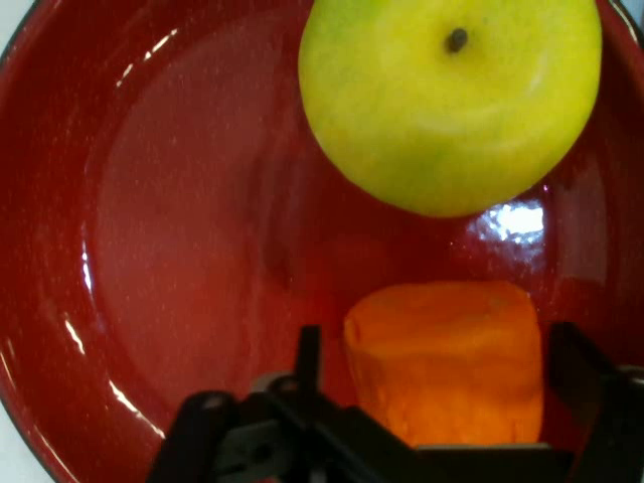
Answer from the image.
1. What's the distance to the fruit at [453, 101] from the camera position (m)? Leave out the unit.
0.166
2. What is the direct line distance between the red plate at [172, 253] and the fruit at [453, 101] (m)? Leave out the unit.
0.128
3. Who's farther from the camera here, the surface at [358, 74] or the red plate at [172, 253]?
red plate at [172, 253]
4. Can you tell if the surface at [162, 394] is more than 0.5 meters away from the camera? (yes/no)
no
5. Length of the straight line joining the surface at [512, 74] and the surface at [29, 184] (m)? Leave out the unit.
0.173
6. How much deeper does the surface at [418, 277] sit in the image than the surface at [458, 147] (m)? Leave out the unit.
0.058
